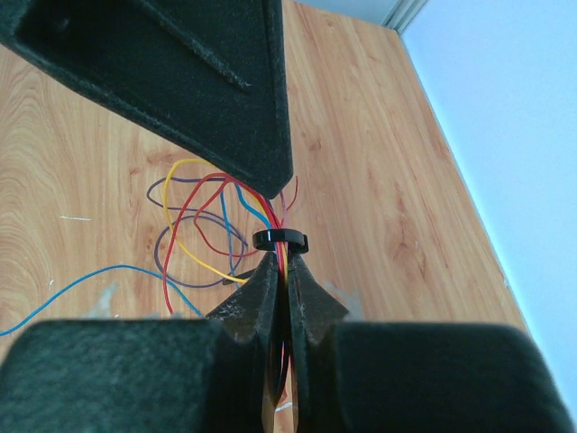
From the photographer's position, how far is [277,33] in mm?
90

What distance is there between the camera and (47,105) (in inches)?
12.72

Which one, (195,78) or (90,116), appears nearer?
(195,78)

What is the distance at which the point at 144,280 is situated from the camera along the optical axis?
288mm

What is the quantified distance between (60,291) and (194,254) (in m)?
0.104

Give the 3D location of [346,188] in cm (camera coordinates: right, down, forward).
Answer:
(7.3, -3.1, 42.1)

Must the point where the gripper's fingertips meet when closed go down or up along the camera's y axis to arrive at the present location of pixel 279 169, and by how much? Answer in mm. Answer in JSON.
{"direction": "up", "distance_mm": 34}

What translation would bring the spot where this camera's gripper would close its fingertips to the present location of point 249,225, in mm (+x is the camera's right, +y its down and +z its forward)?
(-30, -8, 199)

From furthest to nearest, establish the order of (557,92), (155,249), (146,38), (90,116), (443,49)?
(443,49) → (557,92) → (90,116) → (155,249) → (146,38)

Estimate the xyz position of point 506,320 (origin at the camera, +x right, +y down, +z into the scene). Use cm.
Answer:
(27.0, 13.0, 42.5)

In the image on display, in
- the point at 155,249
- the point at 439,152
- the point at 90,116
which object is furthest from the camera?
the point at 439,152

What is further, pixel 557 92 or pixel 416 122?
pixel 416 122

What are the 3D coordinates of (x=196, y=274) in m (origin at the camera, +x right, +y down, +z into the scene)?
(-0.078, 0.053, 0.307)

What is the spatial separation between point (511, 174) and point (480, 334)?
0.538 m

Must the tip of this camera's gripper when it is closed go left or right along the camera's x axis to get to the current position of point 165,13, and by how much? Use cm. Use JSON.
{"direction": "left", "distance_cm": 2.2}

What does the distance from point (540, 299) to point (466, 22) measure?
0.425 metres

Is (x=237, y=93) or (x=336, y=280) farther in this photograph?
(x=336, y=280)

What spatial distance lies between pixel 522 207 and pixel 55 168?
0.544m

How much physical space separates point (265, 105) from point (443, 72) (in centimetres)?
59.0

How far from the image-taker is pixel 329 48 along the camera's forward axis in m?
0.540

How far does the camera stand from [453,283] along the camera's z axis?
16.49 inches

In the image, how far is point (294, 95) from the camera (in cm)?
46.1

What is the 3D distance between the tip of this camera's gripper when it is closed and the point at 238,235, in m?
0.193

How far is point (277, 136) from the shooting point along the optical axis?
108 millimetres

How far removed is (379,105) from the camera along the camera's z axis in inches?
20.65

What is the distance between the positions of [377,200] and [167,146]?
9.85 inches

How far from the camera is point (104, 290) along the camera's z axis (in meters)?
0.272
